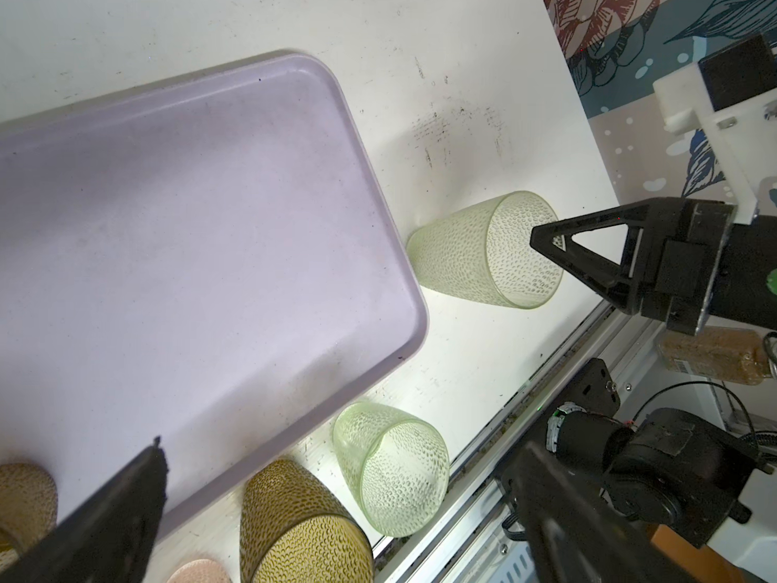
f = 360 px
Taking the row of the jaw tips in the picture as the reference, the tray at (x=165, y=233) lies above it.
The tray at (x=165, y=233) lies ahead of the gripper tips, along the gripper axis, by 18.2 cm.
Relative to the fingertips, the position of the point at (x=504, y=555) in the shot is lower.
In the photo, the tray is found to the left of the gripper.
